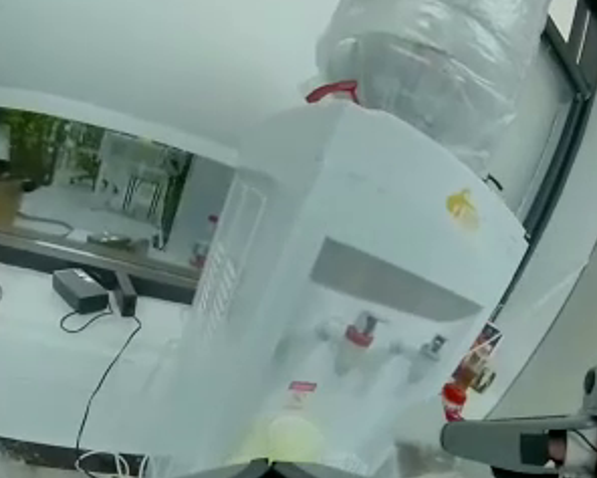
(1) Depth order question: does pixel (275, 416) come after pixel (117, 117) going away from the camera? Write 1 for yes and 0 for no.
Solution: 0
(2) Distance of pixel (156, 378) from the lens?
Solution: roughly 516 mm
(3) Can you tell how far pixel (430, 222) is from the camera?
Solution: roughly 263 mm
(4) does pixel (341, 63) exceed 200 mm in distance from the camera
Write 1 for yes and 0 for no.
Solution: 1
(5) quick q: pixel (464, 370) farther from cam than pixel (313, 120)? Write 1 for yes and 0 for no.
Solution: 1
